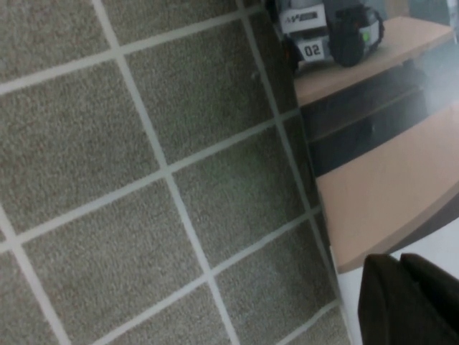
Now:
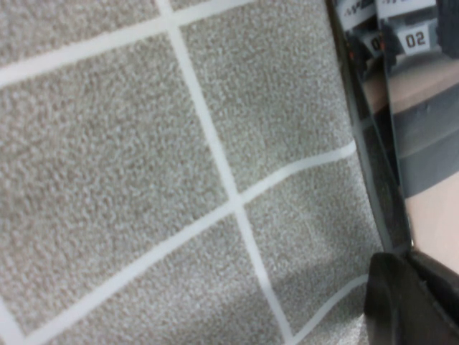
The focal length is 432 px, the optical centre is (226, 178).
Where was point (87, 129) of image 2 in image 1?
[60, 117]
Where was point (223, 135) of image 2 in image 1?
[156, 125]
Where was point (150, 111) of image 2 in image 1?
[102, 107]
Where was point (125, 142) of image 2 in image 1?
[85, 126]
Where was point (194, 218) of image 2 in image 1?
[133, 178]
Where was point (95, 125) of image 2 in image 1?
[65, 115]
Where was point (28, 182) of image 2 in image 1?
[23, 147]
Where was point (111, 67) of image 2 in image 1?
[76, 81]
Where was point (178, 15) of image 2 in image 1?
[123, 48]
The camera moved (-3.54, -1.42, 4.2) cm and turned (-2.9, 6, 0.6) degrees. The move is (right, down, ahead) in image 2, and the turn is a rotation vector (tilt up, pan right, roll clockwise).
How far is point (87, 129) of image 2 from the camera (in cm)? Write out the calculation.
In image 1: (60, 117)
Lens distortion: small
With the camera's turn undone = (60, 117) rotated by (2.9, -6, -0.6) degrees = (3, 93)
Shift in x = 3 - 87 = -84 px
Pixels from centre = 3 - 226 = -223 px
Depth = (focal length * move right - pixels from centre * move ahead) / shift = (432 * (-3.54) - (-223) * 4.2) / (-84) = (-1529.28 - (-936.6)) / (-84) = -592.68 / (-84) = 7.1 cm
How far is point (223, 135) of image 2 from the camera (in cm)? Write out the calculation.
In image 1: (156, 125)
Lens distortion: small
With the camera's turn undone = (156, 125) rotated by (2.9, -6, -0.6) degrees = (107, 102)
Shift in x = 107 - 223 = -116 px
Pixels from centre = 107 - 226 = -119 px
Depth = (focal length * move right - pixels from centre * move ahead) / shift = (432 * (-3.54) - (-119) * 4.2) / (-116) = (-1529.28 - (-499.8)) / (-116) = -1029.48 / (-116) = 8.9 cm
